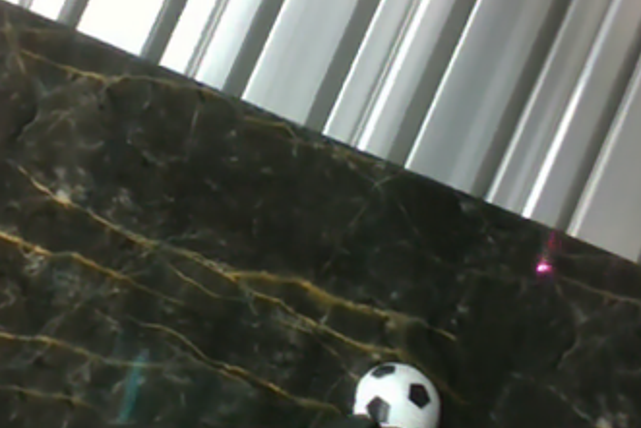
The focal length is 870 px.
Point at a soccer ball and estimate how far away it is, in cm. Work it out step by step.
Position in the image: (397, 394)
Endpoints: (357, 385), (438, 405)
Span in the image = sqrt((438 - 357)^2 + (405 - 385)^2) = 83 px
True span: about 3.3 cm
Distance = focal length * true span / span in the image = 870 * 3.3 / 83 = 34.6 cm
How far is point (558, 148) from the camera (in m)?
0.393
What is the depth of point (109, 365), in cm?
38.1
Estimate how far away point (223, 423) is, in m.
0.381
